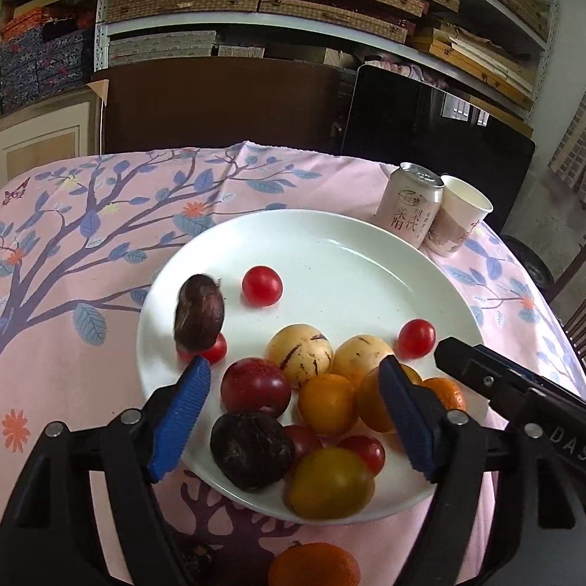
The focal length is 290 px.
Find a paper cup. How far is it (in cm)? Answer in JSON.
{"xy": [459, 219], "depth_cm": 27.6}
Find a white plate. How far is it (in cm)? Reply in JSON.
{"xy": [344, 252], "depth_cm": 27.1}
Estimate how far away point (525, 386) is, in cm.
8.5
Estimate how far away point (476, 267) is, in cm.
30.9
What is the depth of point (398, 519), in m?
0.126
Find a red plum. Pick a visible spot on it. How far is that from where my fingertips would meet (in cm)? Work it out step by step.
Where the fingertips would meet: at (293, 362), depth ~ 13.1 cm
Red plum: at (255, 387), depth ~ 13.9 cm
Forward = object depth - fingertip depth = 13.9 - 13.1 = 0.8 cm
Right of the fingertips ~ -1.9 cm
Down from the fingertips ~ 1.6 cm
Straight-line distance = sqrt(forward**2 + right**2 + down**2) = sqrt(0.8**2 + (-1.9)**2 + 1.6**2) = 2.6 cm
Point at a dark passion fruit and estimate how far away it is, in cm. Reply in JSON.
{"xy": [250, 449], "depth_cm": 11.0}
